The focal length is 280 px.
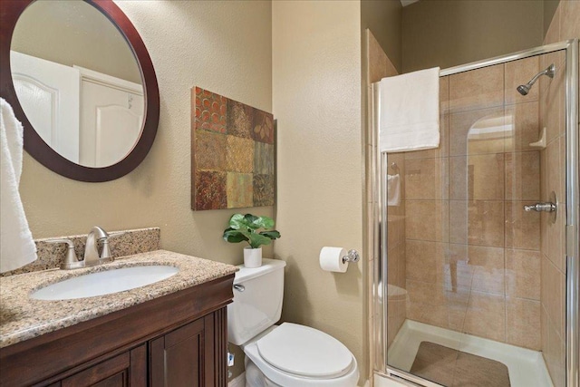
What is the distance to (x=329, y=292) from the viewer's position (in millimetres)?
1742

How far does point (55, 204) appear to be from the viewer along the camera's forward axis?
1.00m

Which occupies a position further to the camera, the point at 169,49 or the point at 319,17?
the point at 319,17

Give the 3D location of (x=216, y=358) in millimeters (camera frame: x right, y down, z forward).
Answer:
(-251, 559, 961)

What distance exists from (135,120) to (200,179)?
15.5 inches

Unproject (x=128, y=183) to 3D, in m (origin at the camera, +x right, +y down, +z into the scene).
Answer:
(-0.68, -0.04, 1.20)

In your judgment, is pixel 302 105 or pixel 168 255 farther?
pixel 302 105

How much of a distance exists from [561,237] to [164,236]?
75.6 inches

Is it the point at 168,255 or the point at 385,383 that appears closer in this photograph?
the point at 168,255

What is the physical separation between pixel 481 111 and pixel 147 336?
84.2 inches

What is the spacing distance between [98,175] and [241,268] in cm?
81

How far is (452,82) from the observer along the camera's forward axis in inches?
63.3

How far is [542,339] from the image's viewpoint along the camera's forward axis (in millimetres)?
1813

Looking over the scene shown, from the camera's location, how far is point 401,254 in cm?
199

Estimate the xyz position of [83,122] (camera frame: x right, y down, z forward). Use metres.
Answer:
(-0.78, -0.27, 1.08)

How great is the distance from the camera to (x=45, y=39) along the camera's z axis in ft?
3.29

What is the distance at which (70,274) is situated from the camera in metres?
0.91

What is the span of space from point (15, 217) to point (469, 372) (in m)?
2.29

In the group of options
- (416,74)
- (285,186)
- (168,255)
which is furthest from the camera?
(285,186)

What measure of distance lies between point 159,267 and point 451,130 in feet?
5.96

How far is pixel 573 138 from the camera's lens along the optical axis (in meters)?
1.27

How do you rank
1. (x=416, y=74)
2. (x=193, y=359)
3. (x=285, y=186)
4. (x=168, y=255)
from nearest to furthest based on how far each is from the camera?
1. (x=193, y=359)
2. (x=168, y=255)
3. (x=416, y=74)
4. (x=285, y=186)

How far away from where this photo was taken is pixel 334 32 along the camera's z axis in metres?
1.72
